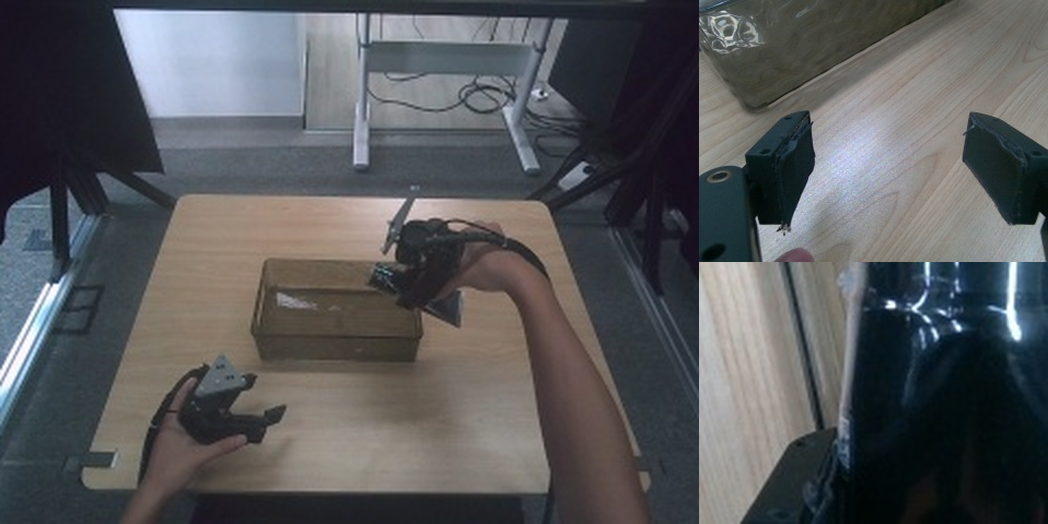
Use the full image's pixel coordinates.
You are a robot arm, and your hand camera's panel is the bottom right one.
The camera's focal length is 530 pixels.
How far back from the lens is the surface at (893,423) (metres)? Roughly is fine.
0.08 metres
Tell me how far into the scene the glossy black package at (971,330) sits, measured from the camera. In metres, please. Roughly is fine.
0.08 metres
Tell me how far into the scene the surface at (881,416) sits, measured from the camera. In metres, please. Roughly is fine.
0.08 metres
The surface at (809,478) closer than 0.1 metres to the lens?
yes
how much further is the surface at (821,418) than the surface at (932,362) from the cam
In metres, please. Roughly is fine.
0.18 metres
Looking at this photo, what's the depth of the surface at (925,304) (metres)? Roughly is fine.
0.08 metres
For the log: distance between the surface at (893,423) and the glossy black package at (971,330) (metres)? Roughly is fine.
0.02 metres
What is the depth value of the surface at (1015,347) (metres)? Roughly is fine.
0.08 metres
